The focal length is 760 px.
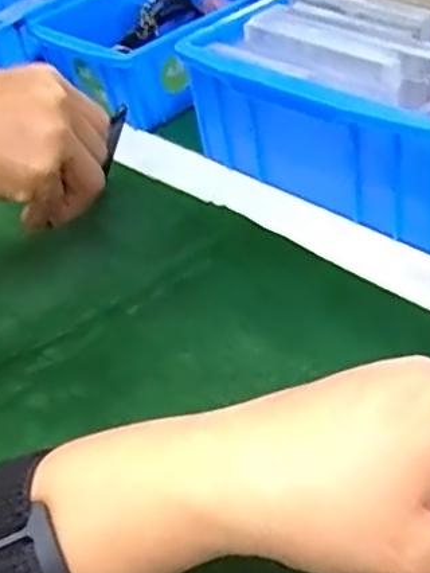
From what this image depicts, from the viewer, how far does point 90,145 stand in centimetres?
41.0

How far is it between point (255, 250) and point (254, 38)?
0.502 feet

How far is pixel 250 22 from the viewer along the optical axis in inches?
19.55

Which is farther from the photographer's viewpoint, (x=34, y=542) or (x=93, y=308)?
(x=93, y=308)

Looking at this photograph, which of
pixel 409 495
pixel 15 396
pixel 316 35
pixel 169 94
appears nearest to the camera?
pixel 409 495

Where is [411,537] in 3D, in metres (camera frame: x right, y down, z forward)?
(0.056, 0.071, 0.210)

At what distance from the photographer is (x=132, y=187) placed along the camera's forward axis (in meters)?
0.518

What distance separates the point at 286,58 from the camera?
0.467 meters

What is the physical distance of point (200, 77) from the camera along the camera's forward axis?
0.488 m

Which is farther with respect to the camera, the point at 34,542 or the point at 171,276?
the point at 171,276

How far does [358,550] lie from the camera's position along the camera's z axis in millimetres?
211

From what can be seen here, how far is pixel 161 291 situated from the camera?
420 millimetres

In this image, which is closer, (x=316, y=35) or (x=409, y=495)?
(x=409, y=495)

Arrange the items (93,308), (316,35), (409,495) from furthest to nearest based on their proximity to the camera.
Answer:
(316,35) > (93,308) > (409,495)

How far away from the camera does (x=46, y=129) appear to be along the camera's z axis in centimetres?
37.6

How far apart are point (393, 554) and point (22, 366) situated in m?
0.239

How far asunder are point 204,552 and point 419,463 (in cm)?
6.8

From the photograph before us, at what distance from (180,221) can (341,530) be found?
28.2cm

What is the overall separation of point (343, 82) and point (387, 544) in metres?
0.307

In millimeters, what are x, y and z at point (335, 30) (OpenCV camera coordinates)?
(75, -159, 480)

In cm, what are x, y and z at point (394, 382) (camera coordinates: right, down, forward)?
(5.4, 2.9, 22.6)

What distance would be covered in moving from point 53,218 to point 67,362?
0.312 feet

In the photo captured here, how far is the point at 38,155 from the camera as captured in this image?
0.380 metres
